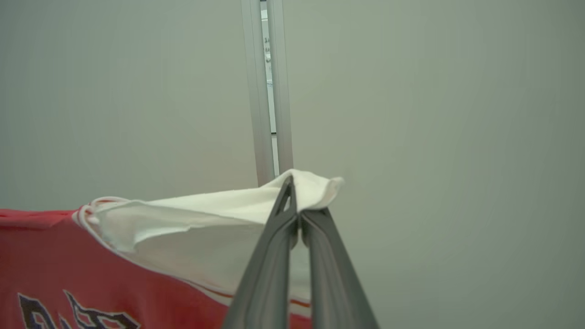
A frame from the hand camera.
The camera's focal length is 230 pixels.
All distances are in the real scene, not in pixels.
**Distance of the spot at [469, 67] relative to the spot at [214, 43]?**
~41 centimetres.

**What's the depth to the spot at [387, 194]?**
~38 centimetres.

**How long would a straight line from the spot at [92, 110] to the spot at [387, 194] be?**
~54 centimetres.

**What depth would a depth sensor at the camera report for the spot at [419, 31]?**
~34 centimetres.

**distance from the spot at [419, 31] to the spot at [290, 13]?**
~20 centimetres.

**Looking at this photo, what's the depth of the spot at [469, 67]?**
~34 centimetres.

